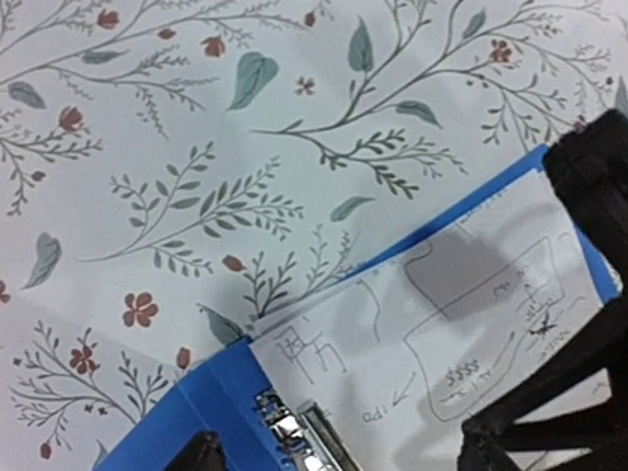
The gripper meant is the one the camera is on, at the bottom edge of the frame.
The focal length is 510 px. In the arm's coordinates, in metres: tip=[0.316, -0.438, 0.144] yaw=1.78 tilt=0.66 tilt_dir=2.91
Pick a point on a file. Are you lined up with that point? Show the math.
File: pixel (466, 307)
Spot straight below the gripper: (246, 355)
Error right in the picture ≈ 0.114 m
Error up in the picture ≈ 0.020 m
Picture right, in the arm's axes = (cos(yaw), sin(yaw)) = (cos(1.78), sin(1.78)) = (-0.208, 0.978)
Picture up, in the arm's axes = (-sin(yaw), cos(yaw)) = (-0.978, -0.208)
Move = error right × picture right + error up × picture up = 0.114 × (-0.208, 0.978) + 0.020 × (-0.978, -0.208) = (-0.043, 0.107) m
New position = tip + move = (0.316, -0.438) + (-0.043, 0.107) = (0.273, -0.331) m
Length of the move = √((-0.043)² + 0.107²) = 0.115 m
Lined up (within 0.02 m)? 0.115 ≥ 0.02, so no
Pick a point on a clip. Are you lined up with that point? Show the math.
Clip: pixel (315, 464)
Spot straight below the gripper: (246, 355)
Error right in the picture ≈ 0.031 m
Error up in the picture ≈ -0.053 m
Picture right, in the arm's axes = (cos(yaw), sin(yaw)) = (cos(1.78), sin(1.78)) = (-0.208, 0.978)
Picture up, in the arm's axes = (-sin(yaw), cos(yaw)) = (-0.978, -0.208)
Move = error right × picture right + error up × picture up = 0.031 × (-0.208, 0.978) + (-0.053) × (-0.978, -0.208) = (0.045, 0.041) m
New position = tip + move = (0.316, -0.438) + (0.045, 0.041) = (0.361, -0.397) m
Length of the move = √(0.045² + 0.041²) = 0.061 m
Lined up (within 0.02 m)? 0.061 ≥ 0.02, so no
